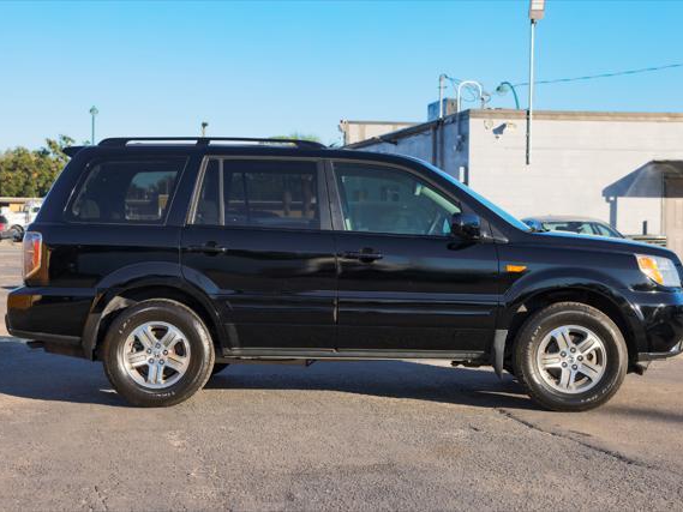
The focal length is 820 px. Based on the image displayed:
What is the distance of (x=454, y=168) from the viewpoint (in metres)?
23.6

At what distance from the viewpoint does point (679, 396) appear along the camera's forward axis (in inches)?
269

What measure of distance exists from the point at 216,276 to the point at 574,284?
2.67 meters

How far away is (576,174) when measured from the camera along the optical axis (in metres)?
22.5

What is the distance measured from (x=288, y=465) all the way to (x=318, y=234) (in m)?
2.00

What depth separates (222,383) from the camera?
23.6 ft

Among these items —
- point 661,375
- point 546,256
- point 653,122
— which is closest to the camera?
point 546,256

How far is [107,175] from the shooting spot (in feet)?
21.0

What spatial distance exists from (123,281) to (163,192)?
0.76 metres

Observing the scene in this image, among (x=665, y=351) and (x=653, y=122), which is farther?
(x=653, y=122)

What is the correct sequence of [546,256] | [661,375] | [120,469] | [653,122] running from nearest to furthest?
[120,469], [546,256], [661,375], [653,122]

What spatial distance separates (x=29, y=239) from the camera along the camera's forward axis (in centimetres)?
627

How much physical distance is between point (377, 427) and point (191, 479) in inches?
60.8

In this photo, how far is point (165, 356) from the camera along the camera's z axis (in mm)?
6189

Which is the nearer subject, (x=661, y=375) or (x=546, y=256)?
(x=546, y=256)

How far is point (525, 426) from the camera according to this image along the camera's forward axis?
573 centimetres

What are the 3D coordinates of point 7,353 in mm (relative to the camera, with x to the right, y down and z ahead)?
(-3571, 1040, 8781)

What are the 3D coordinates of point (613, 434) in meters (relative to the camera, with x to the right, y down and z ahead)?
(1.83, 1.20, 5.53)

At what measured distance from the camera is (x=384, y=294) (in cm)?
610

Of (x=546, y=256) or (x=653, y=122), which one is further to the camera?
(x=653, y=122)

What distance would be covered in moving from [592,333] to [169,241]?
3.25 meters

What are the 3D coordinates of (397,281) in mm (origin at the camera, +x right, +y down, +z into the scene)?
(419, 187, 6099)

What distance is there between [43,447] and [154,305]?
142 cm
